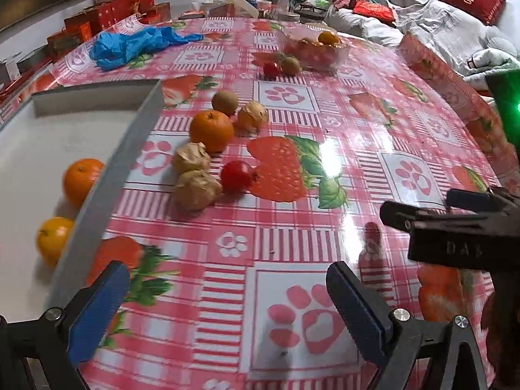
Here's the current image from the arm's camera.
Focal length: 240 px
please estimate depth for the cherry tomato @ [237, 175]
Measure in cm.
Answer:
16.8 centimeters.
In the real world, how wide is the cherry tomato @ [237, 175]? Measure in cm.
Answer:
2.4 centimeters.
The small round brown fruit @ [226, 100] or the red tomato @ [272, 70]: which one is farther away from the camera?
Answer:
The red tomato.
